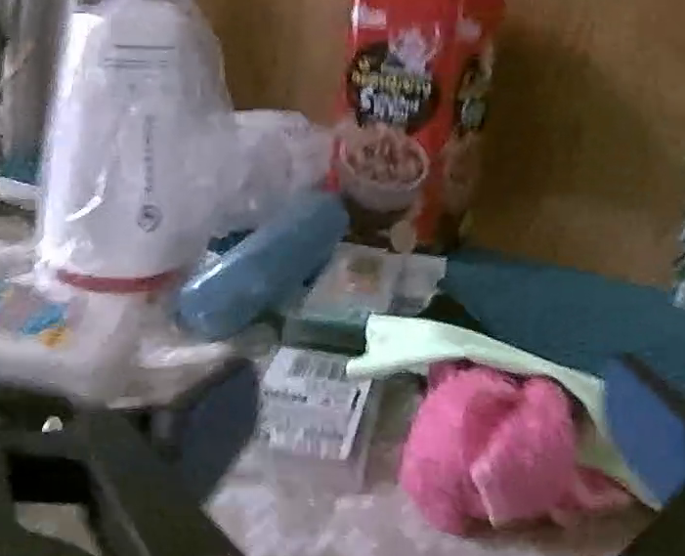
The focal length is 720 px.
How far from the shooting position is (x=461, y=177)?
1.720 ft

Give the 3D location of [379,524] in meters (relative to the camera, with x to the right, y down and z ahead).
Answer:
(0.011, 0.086, 0.241)

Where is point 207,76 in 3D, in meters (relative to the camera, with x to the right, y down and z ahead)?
(-0.075, -0.107, 0.375)

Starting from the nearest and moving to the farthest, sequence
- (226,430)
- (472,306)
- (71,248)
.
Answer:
1. (226,430)
2. (71,248)
3. (472,306)

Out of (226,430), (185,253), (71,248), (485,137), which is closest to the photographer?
(226,430)

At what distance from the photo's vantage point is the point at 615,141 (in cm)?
49.4

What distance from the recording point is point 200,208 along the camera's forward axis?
385 mm

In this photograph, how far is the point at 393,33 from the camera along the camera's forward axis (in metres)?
0.447

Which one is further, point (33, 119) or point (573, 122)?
point (33, 119)

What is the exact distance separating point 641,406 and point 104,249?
0.284 metres

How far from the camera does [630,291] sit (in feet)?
1.611

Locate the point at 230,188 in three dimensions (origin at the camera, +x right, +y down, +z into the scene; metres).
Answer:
(-0.066, -0.051, 0.416)

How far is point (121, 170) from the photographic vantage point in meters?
0.333

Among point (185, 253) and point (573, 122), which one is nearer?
point (185, 253)

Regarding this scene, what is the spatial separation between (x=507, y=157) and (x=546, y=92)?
0.060 m

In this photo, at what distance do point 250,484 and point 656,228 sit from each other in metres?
0.372

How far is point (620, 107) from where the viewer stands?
48.6 cm

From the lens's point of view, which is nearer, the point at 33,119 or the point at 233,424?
the point at 233,424

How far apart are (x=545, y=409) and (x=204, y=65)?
25.7cm

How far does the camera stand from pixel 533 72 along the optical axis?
50.9 centimetres

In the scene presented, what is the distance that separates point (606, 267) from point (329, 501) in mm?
349

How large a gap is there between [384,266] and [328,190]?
7.0cm

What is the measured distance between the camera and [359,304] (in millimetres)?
392
